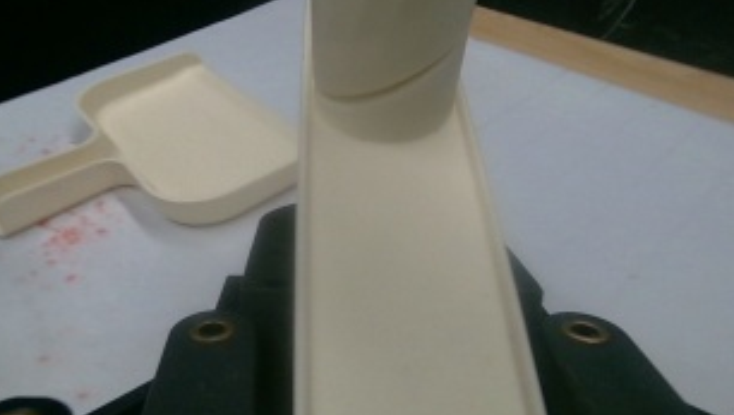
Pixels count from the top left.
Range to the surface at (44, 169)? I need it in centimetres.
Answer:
27.1 cm
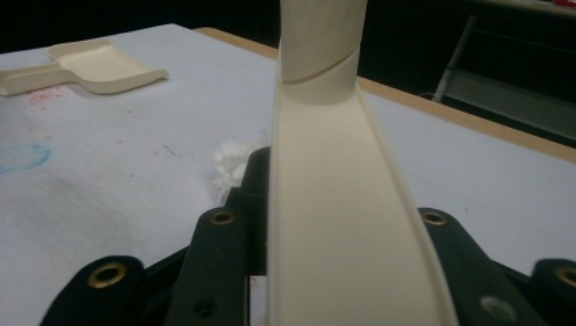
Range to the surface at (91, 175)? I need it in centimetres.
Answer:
26.3 cm
